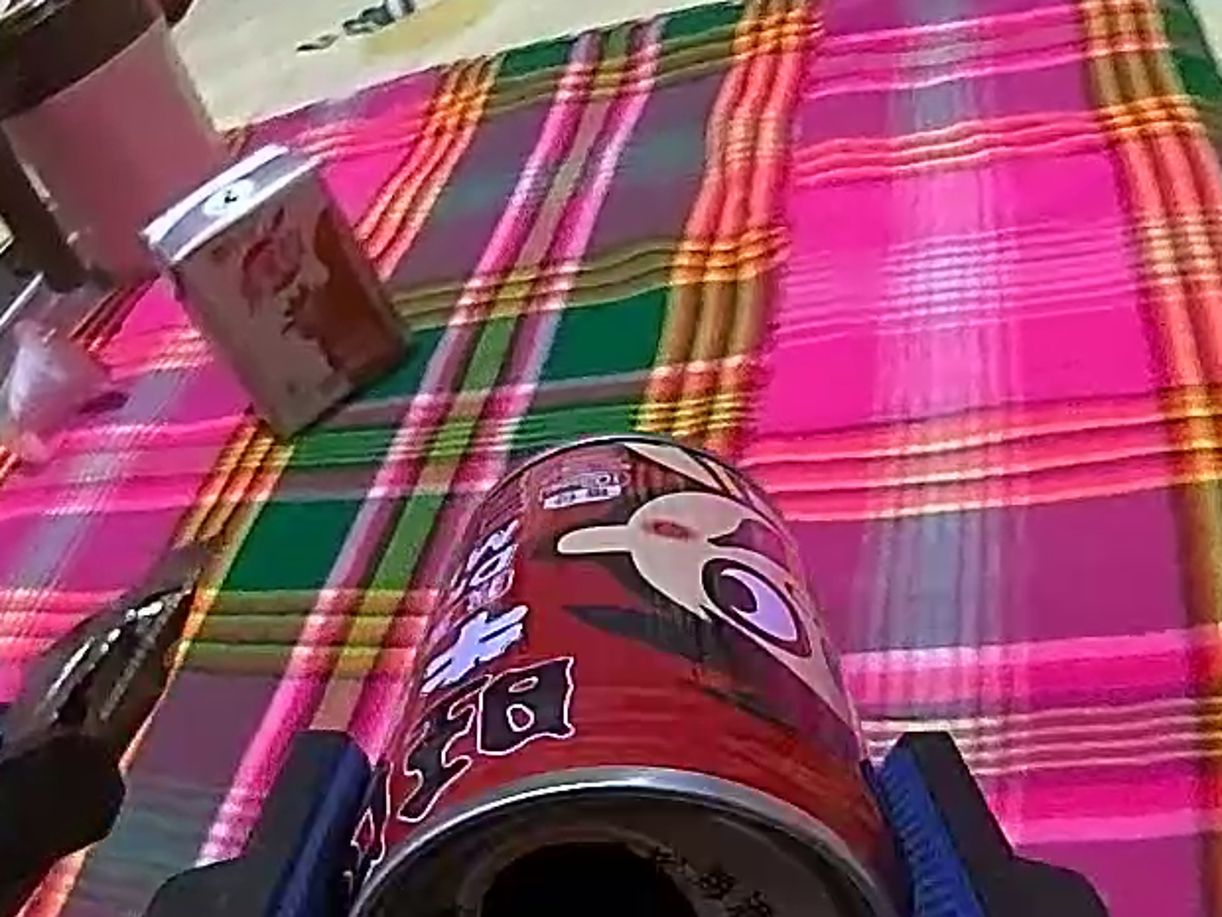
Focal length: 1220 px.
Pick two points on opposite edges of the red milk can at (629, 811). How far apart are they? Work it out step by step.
Real size ~ 4.5 cm
Endpoints: (369, 811), (880, 811)
Size in pixels = 880 - 369 = 511 px
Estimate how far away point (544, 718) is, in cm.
10.3
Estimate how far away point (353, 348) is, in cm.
36.0
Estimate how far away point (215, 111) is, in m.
0.867
